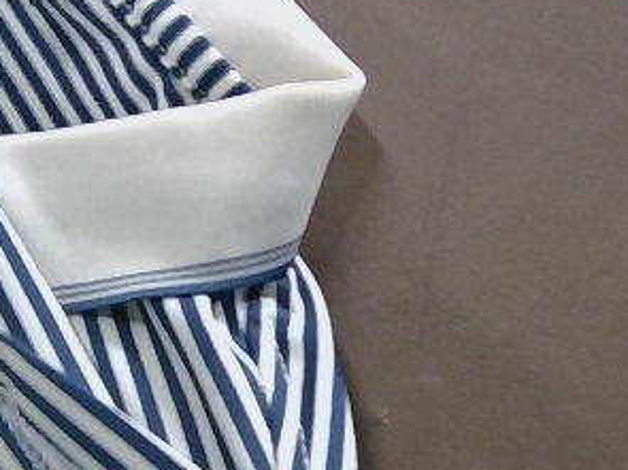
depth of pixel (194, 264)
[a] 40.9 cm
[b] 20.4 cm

b

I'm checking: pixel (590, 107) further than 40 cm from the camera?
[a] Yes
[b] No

b

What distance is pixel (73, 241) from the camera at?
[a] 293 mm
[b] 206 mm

b

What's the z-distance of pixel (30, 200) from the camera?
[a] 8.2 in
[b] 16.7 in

a

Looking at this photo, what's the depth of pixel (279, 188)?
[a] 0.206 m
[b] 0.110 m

a

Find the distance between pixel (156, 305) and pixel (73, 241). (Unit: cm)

2.3 cm

